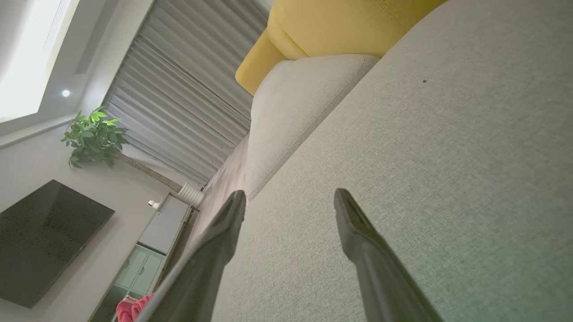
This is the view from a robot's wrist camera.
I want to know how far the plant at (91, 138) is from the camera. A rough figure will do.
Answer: 9 ft.
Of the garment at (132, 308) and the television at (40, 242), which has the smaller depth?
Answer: The garment.
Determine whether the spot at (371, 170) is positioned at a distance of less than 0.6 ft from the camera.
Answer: No.
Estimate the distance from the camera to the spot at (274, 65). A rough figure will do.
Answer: 9 ft.
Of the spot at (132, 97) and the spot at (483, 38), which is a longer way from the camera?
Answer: The spot at (132, 97).
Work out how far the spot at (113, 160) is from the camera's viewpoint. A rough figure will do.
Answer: 10 ft.
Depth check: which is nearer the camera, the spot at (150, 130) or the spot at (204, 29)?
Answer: The spot at (204, 29).
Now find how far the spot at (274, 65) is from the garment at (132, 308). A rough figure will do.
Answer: 9 ft.
